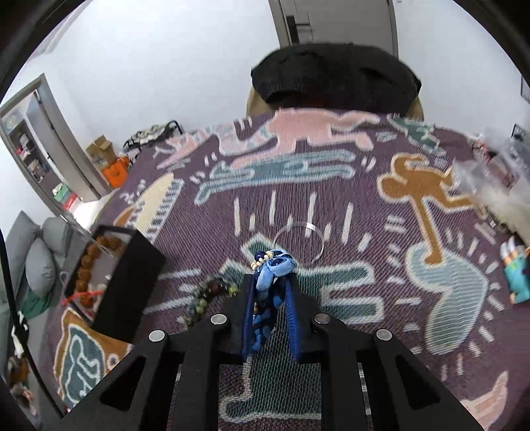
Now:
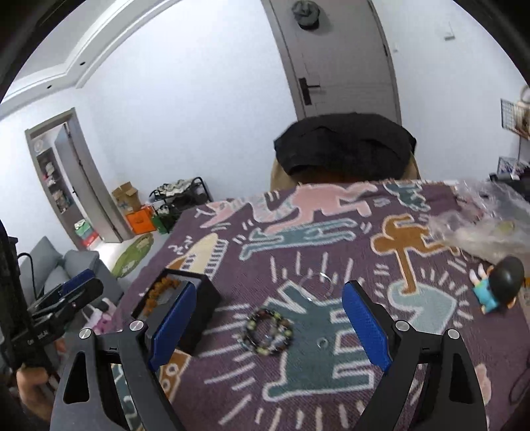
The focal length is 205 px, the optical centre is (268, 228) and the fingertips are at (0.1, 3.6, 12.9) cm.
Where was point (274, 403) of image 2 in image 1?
[236, 425]
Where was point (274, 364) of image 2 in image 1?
[235, 370]
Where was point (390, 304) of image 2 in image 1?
[408, 278]
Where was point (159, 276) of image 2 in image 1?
[94, 235]
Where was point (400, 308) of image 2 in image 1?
[423, 285]
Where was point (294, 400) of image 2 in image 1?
[264, 425]
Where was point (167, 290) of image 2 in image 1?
[102, 254]
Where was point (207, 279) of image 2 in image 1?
[139, 234]
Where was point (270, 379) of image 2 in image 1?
[229, 392]
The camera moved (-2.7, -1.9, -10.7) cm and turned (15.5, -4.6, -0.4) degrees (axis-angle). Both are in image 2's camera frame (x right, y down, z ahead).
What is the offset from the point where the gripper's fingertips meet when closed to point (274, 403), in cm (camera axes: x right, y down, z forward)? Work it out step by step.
In image 1: (236, 425)
Lens distortion: too large to triangulate
Depth: about 16.6 cm
Right of the camera: about 0.7 cm
Down from the camera: about 19.6 cm
Offset = (right, down, depth) - fingertips = (0.7, 19.6, 16.6) - (0.1, 3.6, 12.9) = (0.6, 16.0, 3.7) cm
Between the fingers? no
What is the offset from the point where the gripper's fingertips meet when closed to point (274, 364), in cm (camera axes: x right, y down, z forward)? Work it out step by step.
In image 1: (235, 370)
Lens distortion: noticeable, but triangulation still works here
With the camera's turn undone = (235, 370) rotated by (-15.5, 4.6, 0.4) degrees = (243, 471)
Disparity in y = 471 - 364 = 107 px
Pixels from centre = 471 - 228 = 243 px
Depth = (focal length * move down - pixels from centre * move ahead) / disparity = (205 * (-1.9) - 243 * (-10.7)) / 107 = (-389.5 - (-2600.1)) / 107 = 2210.6 / 107 = 20.7 cm
Right of the camera: about 0.8 cm
Down from the camera: about 16.5 cm
Offset = (right, down, depth) - fingertips = (0.8, 16.5, 20.7) - (0.1, 3.6, 12.9) = (0.7, 12.9, 7.8) cm
Between the fingers? no
